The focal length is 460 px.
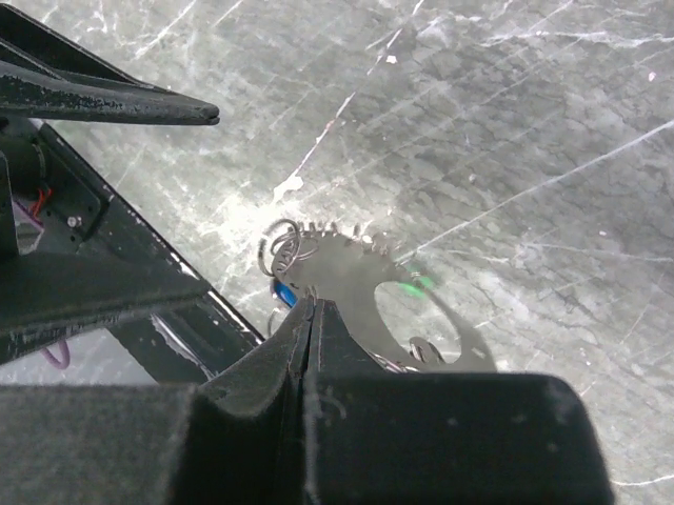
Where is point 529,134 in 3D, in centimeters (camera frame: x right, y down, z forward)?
(13.9, -8.6, 33.0)

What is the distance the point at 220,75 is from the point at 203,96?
0.081 feet

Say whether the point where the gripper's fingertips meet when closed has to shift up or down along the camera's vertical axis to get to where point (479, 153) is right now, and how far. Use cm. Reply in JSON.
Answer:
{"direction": "up", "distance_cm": 9.3}

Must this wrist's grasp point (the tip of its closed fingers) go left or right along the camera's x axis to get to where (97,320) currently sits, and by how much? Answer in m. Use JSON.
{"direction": "left", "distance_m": 0.068}

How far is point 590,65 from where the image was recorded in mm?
313

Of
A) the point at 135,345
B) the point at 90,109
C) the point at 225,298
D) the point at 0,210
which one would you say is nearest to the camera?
the point at 90,109

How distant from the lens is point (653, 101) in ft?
0.997

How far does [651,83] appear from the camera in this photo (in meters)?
0.303

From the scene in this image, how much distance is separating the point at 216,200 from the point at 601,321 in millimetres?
330

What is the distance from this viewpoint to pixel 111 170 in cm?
45.3

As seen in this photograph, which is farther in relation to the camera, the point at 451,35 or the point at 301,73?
the point at 301,73

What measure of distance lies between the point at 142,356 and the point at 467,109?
0.383m

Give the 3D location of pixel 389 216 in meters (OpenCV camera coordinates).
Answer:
(0.042, -0.029, 0.370)

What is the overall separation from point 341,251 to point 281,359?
0.971 feet

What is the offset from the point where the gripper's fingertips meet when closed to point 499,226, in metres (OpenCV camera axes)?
(0.129, -0.037, 0.195)

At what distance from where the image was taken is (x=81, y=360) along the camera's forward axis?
0.492 m

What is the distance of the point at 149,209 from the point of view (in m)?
0.445

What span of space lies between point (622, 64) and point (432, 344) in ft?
0.794

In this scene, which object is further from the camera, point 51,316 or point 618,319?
point 618,319

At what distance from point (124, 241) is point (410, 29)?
33.1 cm

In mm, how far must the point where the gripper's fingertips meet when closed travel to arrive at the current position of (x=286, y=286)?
260

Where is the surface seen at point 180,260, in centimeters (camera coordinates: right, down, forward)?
(-15.1, 0.8, 43.9)

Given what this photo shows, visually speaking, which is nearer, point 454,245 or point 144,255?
point 454,245

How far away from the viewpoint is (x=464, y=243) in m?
0.354

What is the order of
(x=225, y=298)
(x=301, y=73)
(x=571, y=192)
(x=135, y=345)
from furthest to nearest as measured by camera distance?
(x=135, y=345), (x=225, y=298), (x=301, y=73), (x=571, y=192)

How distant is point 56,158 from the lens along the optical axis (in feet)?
1.515

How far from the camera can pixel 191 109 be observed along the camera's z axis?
14.0 centimetres
